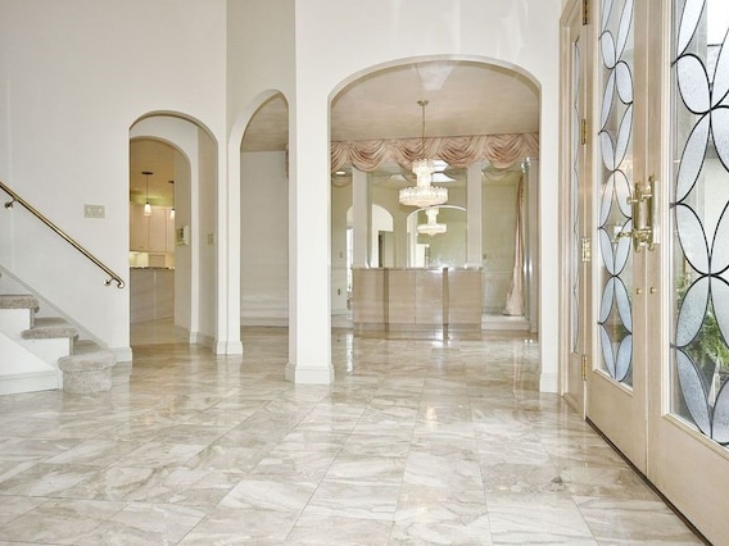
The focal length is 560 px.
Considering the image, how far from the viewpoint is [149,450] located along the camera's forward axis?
9.09 ft

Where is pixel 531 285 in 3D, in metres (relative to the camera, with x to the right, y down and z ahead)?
(2.77, 0.20, 9.17)

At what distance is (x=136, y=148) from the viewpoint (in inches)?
368

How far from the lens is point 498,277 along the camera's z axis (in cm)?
1169

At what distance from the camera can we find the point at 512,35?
4314 millimetres

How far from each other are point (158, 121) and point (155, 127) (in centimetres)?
9

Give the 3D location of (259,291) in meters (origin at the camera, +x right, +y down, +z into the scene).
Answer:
(-1.88, 0.34, 10.00)

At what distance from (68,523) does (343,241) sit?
10352mm

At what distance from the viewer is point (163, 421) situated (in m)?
3.36

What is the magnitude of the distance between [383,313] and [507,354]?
3320 mm

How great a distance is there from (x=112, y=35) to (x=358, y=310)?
17.9 ft

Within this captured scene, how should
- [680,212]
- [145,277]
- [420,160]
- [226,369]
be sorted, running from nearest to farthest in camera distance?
[680,212]
[226,369]
[420,160]
[145,277]

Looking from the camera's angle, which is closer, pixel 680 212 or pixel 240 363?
pixel 680 212

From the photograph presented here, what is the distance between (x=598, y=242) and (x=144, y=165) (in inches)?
382

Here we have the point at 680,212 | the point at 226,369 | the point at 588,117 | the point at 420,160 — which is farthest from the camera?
the point at 420,160

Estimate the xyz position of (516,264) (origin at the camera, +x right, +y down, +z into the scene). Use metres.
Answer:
(3.01, -0.16, 10.99)

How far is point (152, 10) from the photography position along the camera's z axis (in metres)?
5.78

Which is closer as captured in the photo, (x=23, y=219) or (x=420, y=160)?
(x=23, y=219)

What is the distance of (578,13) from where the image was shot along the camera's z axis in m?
3.67

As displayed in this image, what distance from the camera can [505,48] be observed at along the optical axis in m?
4.33

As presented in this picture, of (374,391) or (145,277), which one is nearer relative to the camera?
(374,391)

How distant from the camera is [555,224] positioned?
4.20 meters

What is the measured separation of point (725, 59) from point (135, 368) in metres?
5.10
